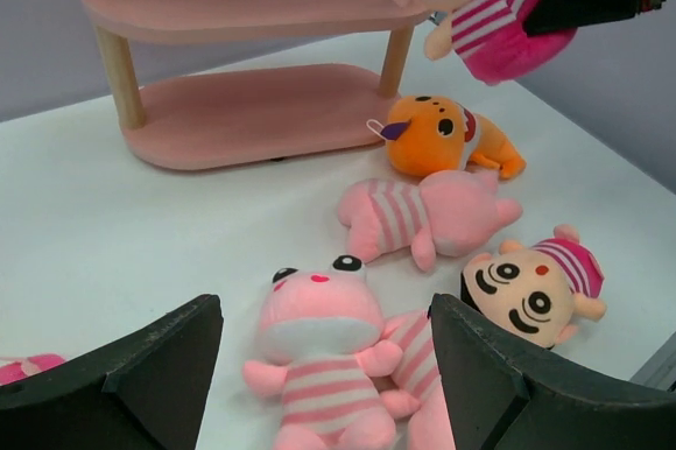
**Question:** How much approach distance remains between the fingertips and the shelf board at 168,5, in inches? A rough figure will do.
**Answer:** 15

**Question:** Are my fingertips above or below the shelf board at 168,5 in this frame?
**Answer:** below

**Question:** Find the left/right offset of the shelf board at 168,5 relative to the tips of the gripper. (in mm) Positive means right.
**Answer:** -164

